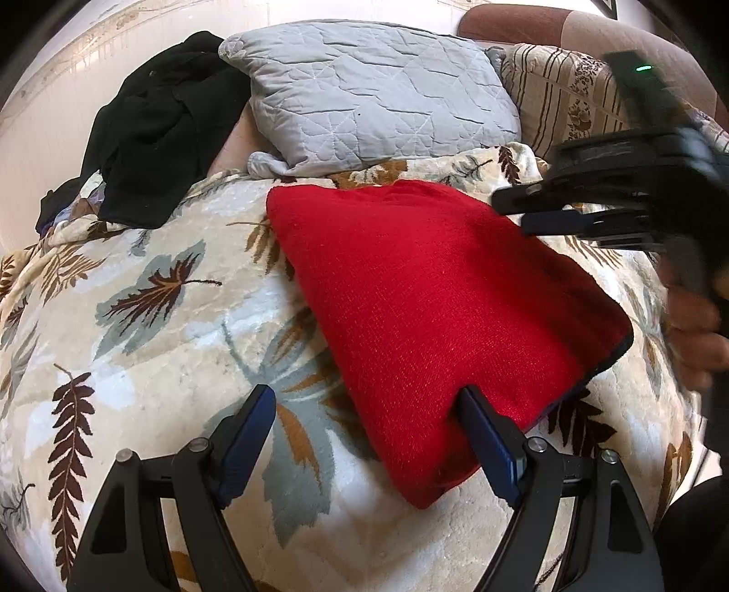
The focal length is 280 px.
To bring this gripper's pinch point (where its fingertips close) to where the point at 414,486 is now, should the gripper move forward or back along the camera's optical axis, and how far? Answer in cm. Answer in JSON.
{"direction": "back", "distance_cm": 2.9}

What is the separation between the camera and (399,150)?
36.9 cm

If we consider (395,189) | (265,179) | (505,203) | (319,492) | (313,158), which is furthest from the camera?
(265,179)

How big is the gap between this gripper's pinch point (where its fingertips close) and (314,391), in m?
0.048

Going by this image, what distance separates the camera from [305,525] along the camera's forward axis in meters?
0.109

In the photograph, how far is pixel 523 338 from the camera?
0.413 ft

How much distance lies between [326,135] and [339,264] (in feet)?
0.859

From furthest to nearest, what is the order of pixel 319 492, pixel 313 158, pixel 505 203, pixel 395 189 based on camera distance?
pixel 313 158 > pixel 395 189 > pixel 505 203 > pixel 319 492

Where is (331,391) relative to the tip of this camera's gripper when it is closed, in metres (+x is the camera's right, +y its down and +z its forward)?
(-0.019, 0.013, 0.036)

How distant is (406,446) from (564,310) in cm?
12.2

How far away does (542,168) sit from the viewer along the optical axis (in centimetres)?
39.8

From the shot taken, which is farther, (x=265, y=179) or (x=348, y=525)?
(x=265, y=179)

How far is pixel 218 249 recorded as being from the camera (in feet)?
0.854

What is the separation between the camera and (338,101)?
0.312 metres

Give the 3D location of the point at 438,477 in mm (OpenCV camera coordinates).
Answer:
(31, 67, 99)

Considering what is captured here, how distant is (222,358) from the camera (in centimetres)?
17.6

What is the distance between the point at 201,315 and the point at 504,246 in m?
0.233

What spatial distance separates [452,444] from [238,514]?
11.4cm

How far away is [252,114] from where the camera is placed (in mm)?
373

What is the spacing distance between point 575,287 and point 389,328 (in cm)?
12.9

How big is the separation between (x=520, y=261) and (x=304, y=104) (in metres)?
0.341

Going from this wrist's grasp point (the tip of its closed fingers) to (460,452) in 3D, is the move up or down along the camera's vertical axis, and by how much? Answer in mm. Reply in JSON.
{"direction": "down", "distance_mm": 22}

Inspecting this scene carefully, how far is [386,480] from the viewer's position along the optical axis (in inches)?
5.07

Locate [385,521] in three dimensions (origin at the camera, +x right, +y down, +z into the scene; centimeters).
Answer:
(1.1, 10.4, 11.2)

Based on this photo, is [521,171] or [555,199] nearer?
[555,199]

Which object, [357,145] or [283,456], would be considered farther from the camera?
[357,145]

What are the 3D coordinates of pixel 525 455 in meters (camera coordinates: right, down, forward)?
(0.047, 0.041, 0.064)
